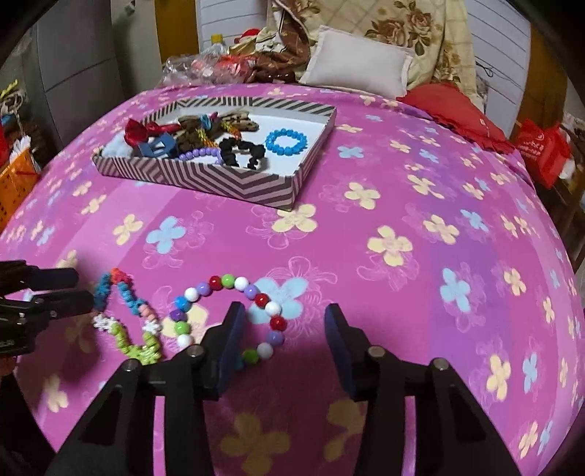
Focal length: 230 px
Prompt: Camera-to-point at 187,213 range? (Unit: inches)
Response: 7.7 inches

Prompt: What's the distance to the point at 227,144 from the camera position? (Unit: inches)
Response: 9.4 inches

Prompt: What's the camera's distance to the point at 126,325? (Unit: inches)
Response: 5.0 inches

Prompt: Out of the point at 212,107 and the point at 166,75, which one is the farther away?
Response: the point at 166,75

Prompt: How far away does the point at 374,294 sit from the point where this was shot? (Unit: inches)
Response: 5.7 inches

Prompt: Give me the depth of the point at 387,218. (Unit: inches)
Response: 7.5 inches

